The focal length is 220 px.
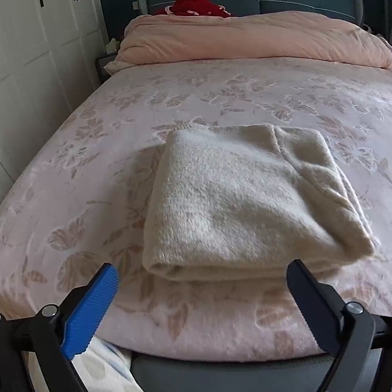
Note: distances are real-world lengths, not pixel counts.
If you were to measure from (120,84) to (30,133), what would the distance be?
699 millimetres

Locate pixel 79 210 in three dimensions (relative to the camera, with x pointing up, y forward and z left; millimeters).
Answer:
(-22, 341, 194)

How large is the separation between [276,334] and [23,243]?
1.342 feet

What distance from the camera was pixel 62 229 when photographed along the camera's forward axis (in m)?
0.318

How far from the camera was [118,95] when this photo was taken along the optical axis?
663 mm

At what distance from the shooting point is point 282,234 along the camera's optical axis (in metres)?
0.205

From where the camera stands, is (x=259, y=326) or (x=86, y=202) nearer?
(x=259, y=326)

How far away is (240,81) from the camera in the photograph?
2.097 feet

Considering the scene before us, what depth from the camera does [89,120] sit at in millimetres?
563

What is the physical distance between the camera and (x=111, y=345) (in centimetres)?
20.4

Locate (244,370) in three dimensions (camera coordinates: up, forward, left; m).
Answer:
(-0.189, 0.187, -0.052)

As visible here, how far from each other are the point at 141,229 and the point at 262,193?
0.170 m

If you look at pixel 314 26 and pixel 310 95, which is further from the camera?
pixel 314 26

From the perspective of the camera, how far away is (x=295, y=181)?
25.5 centimetres

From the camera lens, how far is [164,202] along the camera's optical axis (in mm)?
240

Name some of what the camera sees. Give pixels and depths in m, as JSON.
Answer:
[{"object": "peach quilt", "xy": [256, 39], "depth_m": 0.814}]

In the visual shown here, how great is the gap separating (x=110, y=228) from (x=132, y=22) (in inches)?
53.10

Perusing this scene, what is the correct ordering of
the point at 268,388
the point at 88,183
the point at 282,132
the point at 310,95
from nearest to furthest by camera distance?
the point at 268,388, the point at 282,132, the point at 88,183, the point at 310,95
